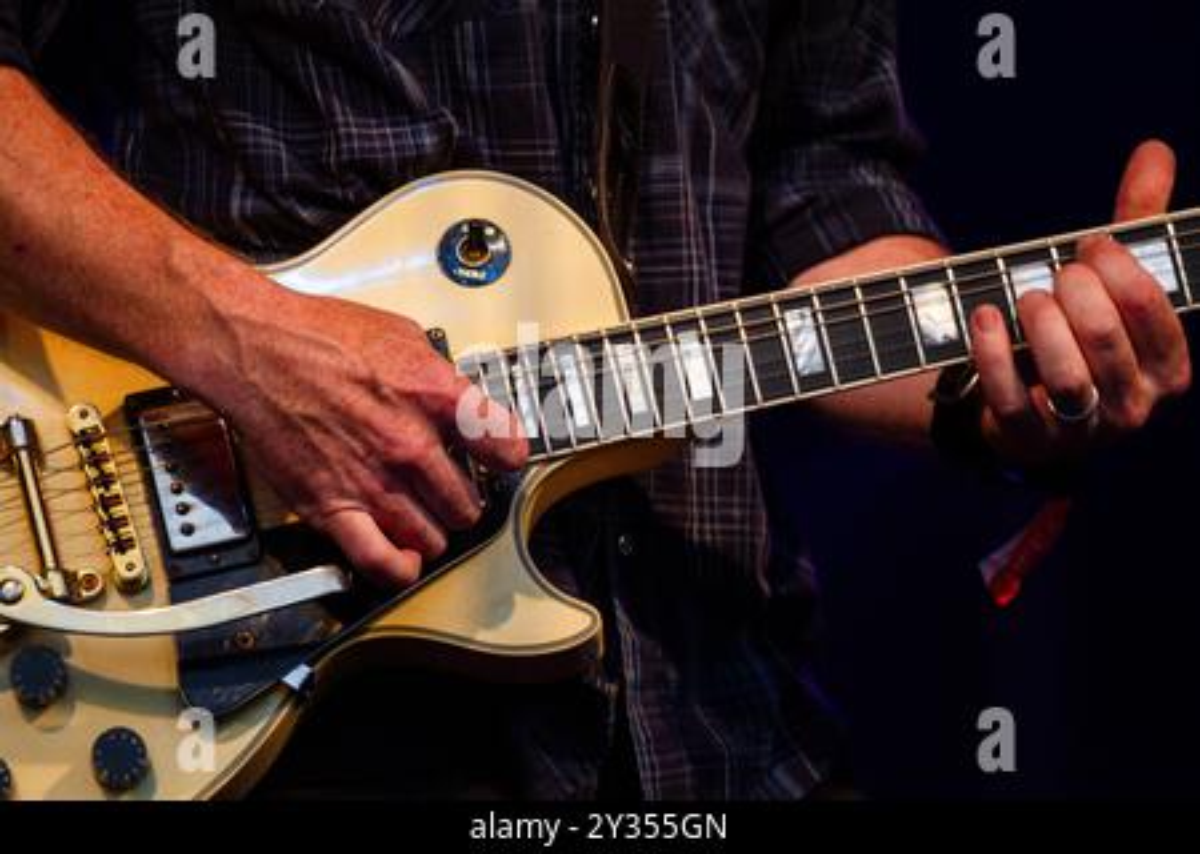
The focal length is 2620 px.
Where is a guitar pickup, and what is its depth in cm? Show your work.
Position in the image: (193, 484)
Edges: (158, 390), (225, 567)
Apparent size = √((225 − 158)² + (567 − 390)²) = 189 px
Actual size ≈ 8.5 cm
Distance = focal length × actual size ÷ apparent size = 2620 × 8.5 ÷ 189 = 117.8 cm
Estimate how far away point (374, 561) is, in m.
1.15
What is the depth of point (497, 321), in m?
1.21
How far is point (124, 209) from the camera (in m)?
1.17
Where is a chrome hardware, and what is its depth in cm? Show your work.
Position in the image: (108, 497)
Edges: (78, 404), (137, 591)
Apparent size = √((137 − 78)² + (591 − 404)²) = 196 px
Actual size ≈ 8.7 cm
Distance = focal length × actual size ÷ apparent size = 2620 × 8.7 ÷ 196 = 116.3 cm
